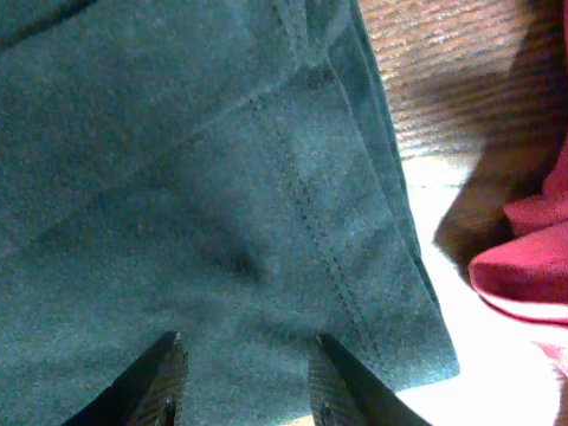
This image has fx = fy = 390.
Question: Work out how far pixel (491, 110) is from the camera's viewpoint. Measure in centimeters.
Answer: Approximately 11.9 cm.

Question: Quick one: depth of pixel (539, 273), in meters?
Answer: It's 0.111 m away.

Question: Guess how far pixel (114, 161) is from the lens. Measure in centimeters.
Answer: Roughly 11.4 cm from the viewpoint.

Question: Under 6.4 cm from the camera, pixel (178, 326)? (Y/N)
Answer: N

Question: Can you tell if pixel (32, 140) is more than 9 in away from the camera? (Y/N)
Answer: N

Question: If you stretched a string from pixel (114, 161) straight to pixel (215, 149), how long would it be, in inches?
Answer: ~1.3 in

